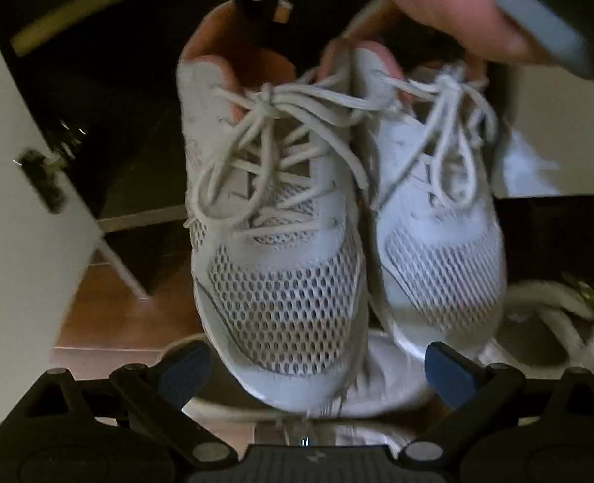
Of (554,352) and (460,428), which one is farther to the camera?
(554,352)

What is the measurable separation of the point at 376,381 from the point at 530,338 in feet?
0.432

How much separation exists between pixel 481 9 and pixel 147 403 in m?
0.156

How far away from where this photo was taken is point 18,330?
0.681ft

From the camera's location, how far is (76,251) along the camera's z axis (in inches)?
11.35

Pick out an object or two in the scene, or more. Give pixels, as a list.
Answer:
- wood floor [125, 314]

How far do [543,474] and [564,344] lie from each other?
0.825 feet

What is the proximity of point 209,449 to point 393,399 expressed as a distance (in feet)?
0.790

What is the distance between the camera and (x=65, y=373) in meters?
0.084

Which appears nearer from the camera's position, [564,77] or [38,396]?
[38,396]

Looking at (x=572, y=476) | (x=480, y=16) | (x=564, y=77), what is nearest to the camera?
(x=572, y=476)

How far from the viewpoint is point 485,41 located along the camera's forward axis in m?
0.104

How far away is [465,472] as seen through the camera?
48 mm

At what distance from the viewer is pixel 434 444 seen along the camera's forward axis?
5.9 cm

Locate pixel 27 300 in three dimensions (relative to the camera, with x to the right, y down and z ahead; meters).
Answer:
(-0.212, 0.041, 0.222)

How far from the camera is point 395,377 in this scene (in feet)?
0.875

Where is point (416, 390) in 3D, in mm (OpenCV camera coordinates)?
(97, 121, 266)

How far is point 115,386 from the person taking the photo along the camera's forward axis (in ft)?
0.274
